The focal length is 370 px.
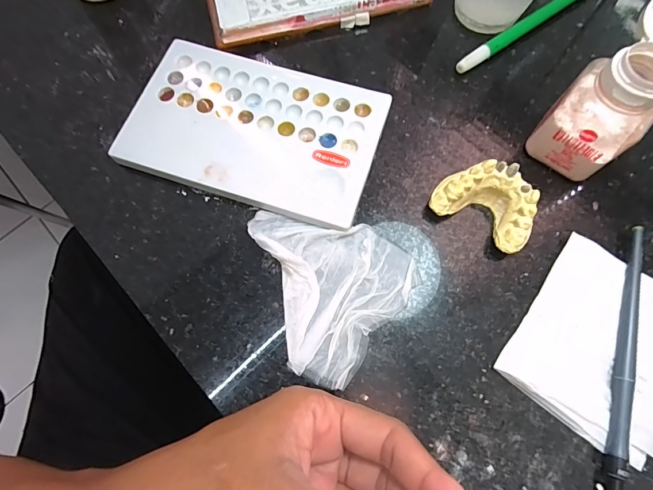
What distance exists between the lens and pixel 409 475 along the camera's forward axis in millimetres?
137

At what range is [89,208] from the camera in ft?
0.74

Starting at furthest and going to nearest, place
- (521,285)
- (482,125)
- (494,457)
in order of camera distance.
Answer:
1. (482,125)
2. (521,285)
3. (494,457)

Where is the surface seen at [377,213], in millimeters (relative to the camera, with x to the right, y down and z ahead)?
(31, -19, 219)

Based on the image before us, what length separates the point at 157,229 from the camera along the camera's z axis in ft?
0.72

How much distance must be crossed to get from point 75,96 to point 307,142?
0.16 m

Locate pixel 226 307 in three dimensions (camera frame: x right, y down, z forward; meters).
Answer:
(-0.056, 0.035, 0.206)

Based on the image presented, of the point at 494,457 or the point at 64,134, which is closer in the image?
the point at 494,457

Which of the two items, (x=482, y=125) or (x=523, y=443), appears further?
(x=482, y=125)

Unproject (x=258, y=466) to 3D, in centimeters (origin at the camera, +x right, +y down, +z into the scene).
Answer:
(-2.3, 7.5, 12.5)

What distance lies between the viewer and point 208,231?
219mm

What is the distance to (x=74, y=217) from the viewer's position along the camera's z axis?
22.6cm

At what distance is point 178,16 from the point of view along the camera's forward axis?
0.27m

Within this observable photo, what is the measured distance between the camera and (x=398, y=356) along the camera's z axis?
19.6 centimetres

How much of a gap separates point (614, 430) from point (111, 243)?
287 millimetres

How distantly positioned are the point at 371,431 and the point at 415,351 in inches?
2.28

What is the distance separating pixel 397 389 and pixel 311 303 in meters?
0.06

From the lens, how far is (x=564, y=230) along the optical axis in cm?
21.4

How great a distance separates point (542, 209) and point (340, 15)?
185mm

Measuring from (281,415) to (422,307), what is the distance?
9.7 centimetres

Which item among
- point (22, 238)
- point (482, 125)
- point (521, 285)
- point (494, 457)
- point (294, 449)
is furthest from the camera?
point (22, 238)

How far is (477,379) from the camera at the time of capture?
0.19 m

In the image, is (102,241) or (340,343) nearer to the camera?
(340,343)
